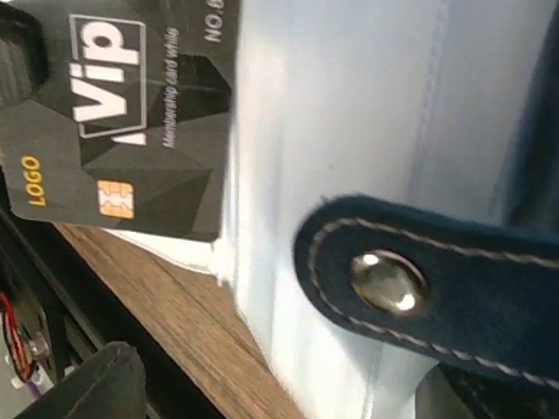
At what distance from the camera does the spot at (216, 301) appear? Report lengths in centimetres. 17.3 centimetres
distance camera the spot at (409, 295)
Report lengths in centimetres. 7.2 centimetres
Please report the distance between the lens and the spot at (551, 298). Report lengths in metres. 0.063 metres
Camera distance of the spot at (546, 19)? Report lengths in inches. 2.5 inches
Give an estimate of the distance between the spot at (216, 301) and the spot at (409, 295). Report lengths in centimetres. 10.8 centimetres
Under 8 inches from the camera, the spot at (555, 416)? yep
